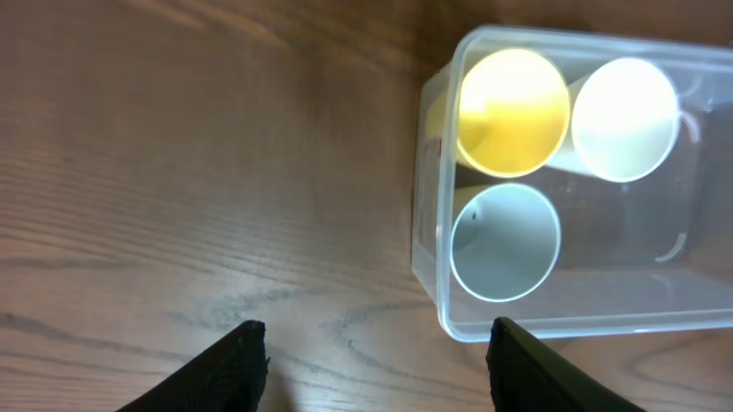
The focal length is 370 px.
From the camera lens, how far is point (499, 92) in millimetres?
283

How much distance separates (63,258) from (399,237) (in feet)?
0.828

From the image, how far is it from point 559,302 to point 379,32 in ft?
0.897

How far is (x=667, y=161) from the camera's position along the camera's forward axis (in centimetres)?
35.7

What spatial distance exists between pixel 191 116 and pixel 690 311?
41.5cm

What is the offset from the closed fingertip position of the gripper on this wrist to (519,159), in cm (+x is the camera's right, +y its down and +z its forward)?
(10.7, -6.7, 16.8)

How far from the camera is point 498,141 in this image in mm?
296

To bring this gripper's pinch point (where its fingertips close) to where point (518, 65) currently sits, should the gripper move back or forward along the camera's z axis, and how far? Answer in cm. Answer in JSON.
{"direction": "forward", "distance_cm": 14.7}

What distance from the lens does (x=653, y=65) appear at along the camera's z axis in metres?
0.235

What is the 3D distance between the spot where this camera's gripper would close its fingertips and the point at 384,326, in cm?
23.9

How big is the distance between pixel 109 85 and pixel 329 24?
16.3 cm

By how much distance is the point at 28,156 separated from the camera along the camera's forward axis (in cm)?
25.5

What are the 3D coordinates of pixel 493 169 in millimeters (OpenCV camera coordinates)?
(85, -26, 257)

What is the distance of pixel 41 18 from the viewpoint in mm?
247

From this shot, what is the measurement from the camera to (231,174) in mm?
283

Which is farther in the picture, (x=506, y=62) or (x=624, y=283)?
(x=624, y=283)

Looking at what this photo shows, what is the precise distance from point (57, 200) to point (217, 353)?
10.58 inches

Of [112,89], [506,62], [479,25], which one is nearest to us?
[506,62]

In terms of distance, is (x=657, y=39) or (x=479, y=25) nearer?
(x=479, y=25)

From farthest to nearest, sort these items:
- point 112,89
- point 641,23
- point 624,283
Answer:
point 624,283 → point 641,23 → point 112,89

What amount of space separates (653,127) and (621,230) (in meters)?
0.137

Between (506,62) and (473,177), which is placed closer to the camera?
(506,62)

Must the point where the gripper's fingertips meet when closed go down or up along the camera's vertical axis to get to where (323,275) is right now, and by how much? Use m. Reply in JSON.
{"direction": "down", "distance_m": 0.023}

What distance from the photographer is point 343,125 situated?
294mm

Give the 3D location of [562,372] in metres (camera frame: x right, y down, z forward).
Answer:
(0.035, 0.030, 0.066)

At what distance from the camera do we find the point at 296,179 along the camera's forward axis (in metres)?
0.293

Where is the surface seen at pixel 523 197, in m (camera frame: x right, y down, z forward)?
(0.106, -0.007, 0.256)
